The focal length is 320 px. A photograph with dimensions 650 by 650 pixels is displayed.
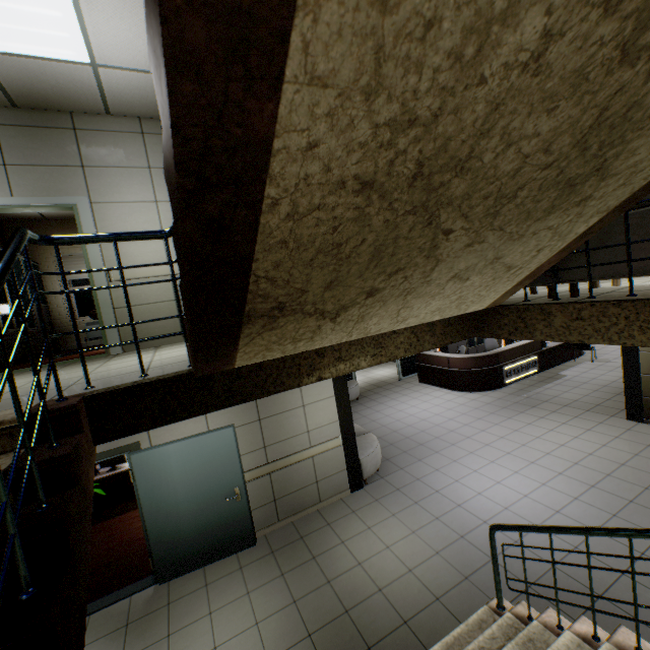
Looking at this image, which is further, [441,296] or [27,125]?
[27,125]

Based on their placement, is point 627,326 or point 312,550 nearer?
point 627,326

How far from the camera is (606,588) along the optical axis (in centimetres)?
376

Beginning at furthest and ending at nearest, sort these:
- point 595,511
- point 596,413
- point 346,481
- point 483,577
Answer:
point 596,413, point 346,481, point 595,511, point 483,577

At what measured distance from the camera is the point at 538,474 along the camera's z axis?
595 cm

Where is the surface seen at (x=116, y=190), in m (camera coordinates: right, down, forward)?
(-2.95, -1.90, 4.59)

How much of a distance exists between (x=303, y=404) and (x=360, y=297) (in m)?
4.42

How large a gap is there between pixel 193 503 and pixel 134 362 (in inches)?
114

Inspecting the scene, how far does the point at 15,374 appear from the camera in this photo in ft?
13.1

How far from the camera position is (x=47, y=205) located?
168 inches

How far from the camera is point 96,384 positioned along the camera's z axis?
7.33ft

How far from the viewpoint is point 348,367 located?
2635mm

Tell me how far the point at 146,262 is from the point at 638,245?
543 cm

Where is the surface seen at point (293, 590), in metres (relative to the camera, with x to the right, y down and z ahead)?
(-0.43, 3.59, 4.39)

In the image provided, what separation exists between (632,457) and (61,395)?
8.54 metres

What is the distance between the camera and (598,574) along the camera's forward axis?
3943mm

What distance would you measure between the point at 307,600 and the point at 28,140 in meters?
6.93

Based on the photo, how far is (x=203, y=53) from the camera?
0.61 m

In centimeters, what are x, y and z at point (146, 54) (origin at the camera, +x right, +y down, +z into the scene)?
(-198, -300, 360)

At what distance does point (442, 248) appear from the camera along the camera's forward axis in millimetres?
1638

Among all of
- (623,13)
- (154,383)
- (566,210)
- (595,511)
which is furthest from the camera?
(595,511)

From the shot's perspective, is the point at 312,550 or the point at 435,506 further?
the point at 435,506

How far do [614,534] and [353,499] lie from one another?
439 cm
